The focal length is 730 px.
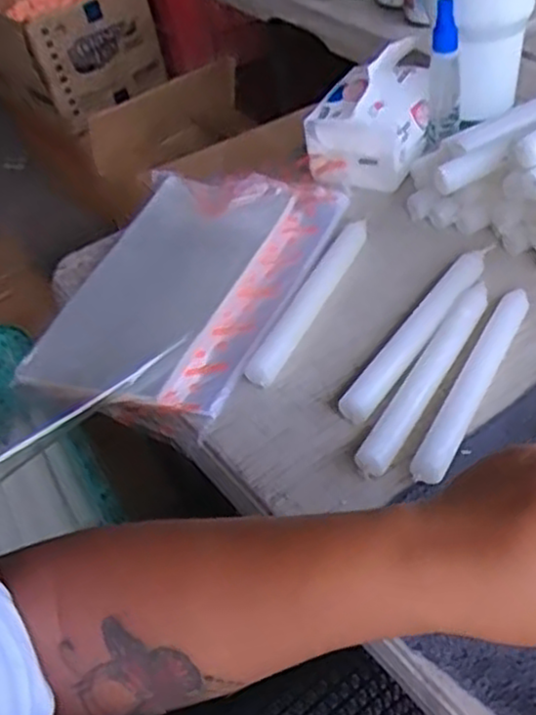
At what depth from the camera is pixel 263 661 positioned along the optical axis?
0.30 meters

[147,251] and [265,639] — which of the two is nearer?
[265,639]

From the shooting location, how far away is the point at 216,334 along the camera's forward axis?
581 millimetres

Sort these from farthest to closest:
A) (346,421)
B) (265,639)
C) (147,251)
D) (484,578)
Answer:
1. (147,251)
2. (346,421)
3. (265,639)
4. (484,578)

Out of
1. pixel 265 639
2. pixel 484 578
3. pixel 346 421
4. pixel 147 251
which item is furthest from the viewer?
pixel 147 251

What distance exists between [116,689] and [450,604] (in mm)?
152

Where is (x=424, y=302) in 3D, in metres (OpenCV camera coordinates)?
(0.123, -0.039, 0.565)

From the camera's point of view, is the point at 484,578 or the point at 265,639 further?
the point at 265,639

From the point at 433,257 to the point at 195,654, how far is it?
1.366 ft

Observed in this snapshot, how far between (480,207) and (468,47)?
0.15m

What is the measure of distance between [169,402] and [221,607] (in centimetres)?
25.4

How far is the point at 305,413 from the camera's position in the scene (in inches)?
20.26

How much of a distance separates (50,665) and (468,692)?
203mm

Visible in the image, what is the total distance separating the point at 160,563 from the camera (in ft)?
1.05

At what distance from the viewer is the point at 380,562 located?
0.28 metres

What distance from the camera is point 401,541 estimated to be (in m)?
0.28

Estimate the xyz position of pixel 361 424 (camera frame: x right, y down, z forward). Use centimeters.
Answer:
(6.6, 4.8, 49.1)

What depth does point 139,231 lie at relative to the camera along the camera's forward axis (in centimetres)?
68.0

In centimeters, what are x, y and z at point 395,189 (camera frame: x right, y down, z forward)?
(12.4, -15.2, 70.5)

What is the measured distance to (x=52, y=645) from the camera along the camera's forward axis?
31.0cm

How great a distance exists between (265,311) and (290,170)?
0.20m

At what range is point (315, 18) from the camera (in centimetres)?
111.9

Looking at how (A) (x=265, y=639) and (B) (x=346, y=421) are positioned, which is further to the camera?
(B) (x=346, y=421)
